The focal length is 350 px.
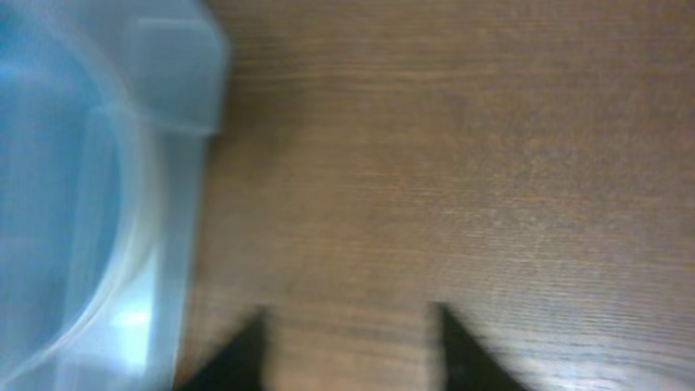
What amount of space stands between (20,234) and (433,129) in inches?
10.72

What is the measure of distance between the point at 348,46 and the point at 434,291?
6.43 inches

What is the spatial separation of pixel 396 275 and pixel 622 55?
18.4 centimetres

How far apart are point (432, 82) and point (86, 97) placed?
0.223m

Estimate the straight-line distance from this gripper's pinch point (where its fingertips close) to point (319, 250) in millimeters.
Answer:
129

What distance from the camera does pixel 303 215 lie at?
226mm

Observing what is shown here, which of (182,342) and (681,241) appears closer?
(681,241)

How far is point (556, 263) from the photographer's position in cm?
20.3

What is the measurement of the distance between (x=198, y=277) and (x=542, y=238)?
217 millimetres

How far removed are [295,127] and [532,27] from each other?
0.157 meters

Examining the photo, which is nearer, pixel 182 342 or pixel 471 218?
pixel 471 218

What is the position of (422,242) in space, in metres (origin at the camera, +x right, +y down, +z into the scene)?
(0.048, 0.029, 0.214)

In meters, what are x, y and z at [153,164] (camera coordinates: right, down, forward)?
(-0.128, -0.020, 0.235)

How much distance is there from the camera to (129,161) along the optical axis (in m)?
0.231

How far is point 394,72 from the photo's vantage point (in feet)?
0.727

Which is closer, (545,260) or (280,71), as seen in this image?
(545,260)

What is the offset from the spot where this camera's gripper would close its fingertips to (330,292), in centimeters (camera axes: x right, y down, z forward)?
(-0.8, 2.7, 12.6)

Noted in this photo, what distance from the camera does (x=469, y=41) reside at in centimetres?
21.6

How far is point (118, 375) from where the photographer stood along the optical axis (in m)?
0.237

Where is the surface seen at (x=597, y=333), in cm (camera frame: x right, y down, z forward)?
(14.4, 7.9, 19.8)

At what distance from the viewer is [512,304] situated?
20.5 centimetres

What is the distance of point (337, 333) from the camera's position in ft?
0.719

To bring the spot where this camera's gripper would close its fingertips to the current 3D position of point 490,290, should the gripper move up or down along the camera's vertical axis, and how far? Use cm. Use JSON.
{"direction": "down", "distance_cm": 2.2}

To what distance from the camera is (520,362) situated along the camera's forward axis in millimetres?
203

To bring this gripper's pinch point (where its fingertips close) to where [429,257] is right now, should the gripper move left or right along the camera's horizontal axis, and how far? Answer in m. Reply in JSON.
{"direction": "right", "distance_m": 0.052}
